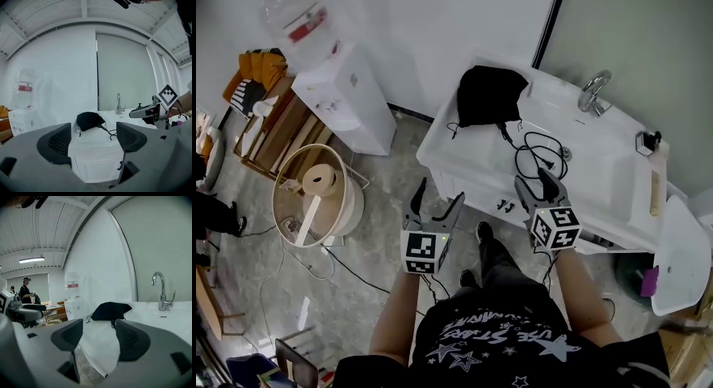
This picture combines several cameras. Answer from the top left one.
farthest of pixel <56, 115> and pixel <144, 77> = pixel <144, 77>
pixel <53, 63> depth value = 0.690 m
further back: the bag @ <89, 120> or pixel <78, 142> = the bag @ <89, 120>
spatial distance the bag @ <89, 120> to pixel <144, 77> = 1.382 m
